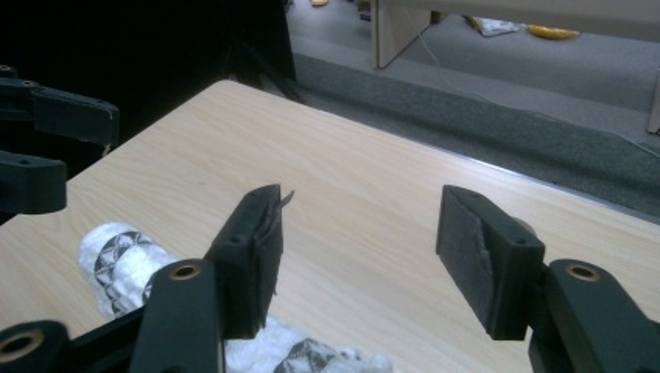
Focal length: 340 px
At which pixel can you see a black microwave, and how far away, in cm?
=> Not in this picture.
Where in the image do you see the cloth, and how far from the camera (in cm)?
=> (117, 263), 15 centimetres
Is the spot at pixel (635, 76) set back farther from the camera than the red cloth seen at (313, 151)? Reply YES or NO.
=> Not visible.
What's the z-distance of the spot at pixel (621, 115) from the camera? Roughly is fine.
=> 129 centimetres.
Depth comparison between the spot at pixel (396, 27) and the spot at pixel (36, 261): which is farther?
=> The spot at pixel (396, 27).
